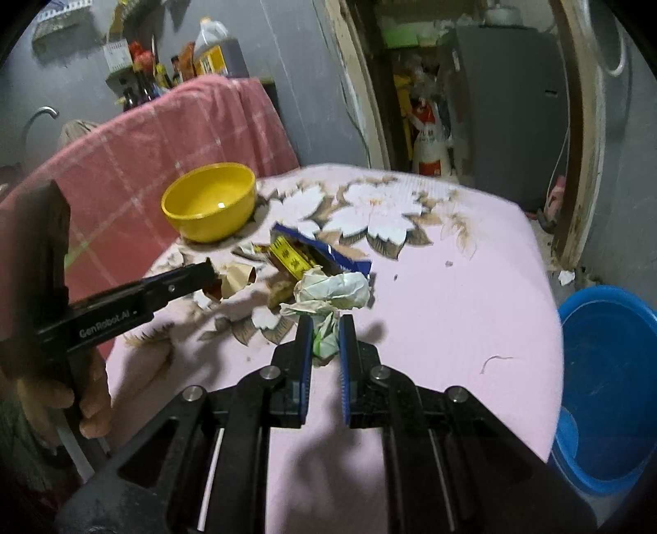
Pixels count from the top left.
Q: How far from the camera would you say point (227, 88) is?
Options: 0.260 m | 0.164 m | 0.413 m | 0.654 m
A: 0.413 m
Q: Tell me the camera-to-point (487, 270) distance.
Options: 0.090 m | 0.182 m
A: 0.182 m
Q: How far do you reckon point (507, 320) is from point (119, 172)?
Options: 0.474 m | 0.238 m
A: 0.474 m
